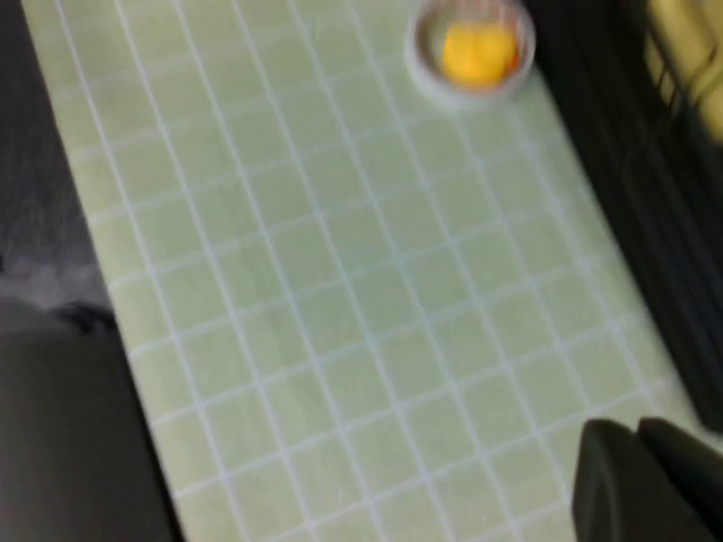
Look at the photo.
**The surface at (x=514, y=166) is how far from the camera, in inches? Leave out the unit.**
19.5

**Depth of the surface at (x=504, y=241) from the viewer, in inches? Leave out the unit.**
19.0

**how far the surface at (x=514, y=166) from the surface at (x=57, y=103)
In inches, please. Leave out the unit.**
12.8

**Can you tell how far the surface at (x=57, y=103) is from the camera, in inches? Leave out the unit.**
18.9

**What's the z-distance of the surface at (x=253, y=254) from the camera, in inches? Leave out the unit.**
18.3

